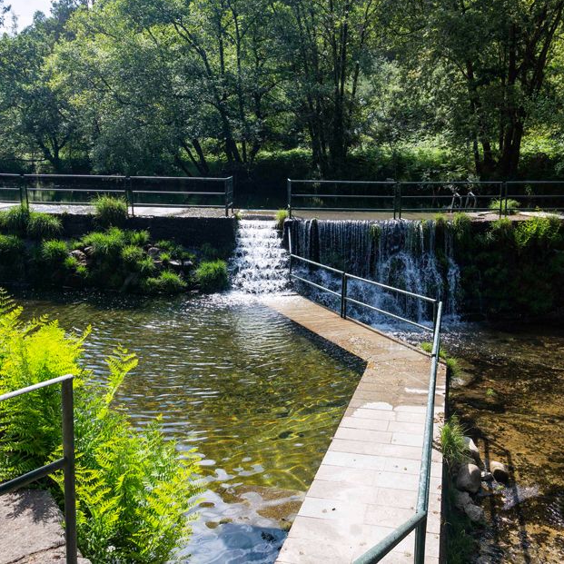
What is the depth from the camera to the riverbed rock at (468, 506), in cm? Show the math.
Opposite edges: (455, 492), (483, 522)
Real span across the line of sight ≈ 43.8 cm
Span in pixels = √((483 - 455)² + (522 - 492)²) = 41 px
Focal length ≈ 570 px
Depth = focal length · real span / span in pixels = 570 · 43.8 / 41 = 608.9 cm
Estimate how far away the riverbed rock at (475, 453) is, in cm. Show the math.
Opposite edges: (466, 436), (482, 469)
Real span across the line of sight ≈ 44.4 cm
Span in pixels = √((482 - 466)² + (469 - 436)²) = 37 px
Depth = focal length · real span / span in pixels = 570 · 44.4 / 37 = 684.0 cm
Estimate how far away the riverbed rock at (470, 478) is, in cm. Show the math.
Opposite edges: (470, 462), (470, 494)
Real span across the line of sight ≈ 35.1 cm
Span in pixels = 494 - 462 = 32 px
Depth = focal length · real span / span in pixels = 570 · 35.1 / 32 = 625.2 cm
